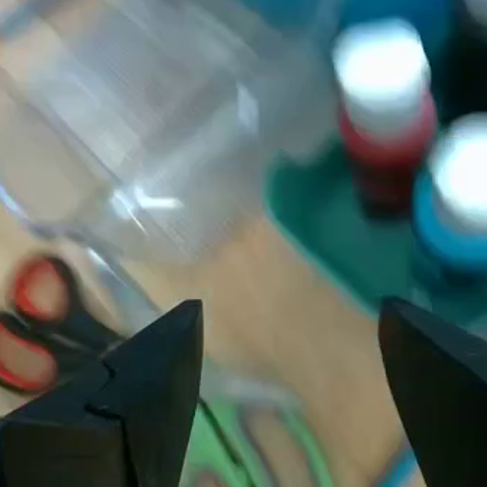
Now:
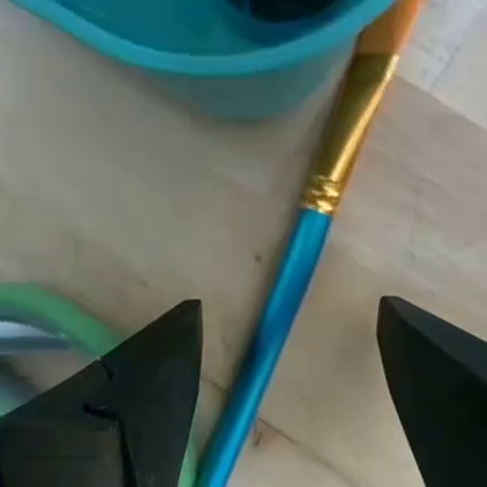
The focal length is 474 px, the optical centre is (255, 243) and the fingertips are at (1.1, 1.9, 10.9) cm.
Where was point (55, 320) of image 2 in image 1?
[280, 406]
